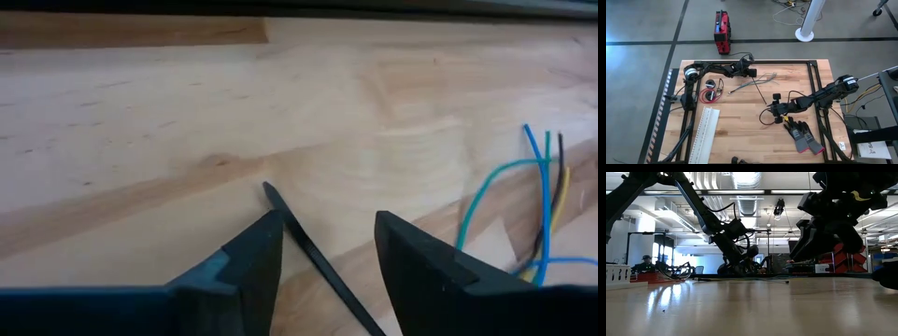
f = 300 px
Need depth of the thin black strip at pixel [313, 252] from the camera. Use a full sentence.

Along the camera's viewing axis, the thin black strip at pixel [313, 252] is 0.114 metres out.

Where do I need to move, side to side and up and down, to be pointing at the thin black strip at pixel [313, 252]? Use a full sentence.

Aiming the tool tip at the thin black strip at pixel [313, 252] without moving forward requires 0.006 metres to the left and 0.013 metres down.

